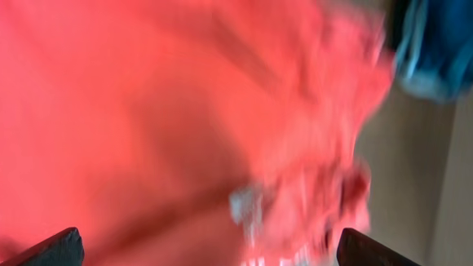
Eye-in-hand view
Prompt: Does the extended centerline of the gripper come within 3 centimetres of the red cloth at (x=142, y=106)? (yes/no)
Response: no

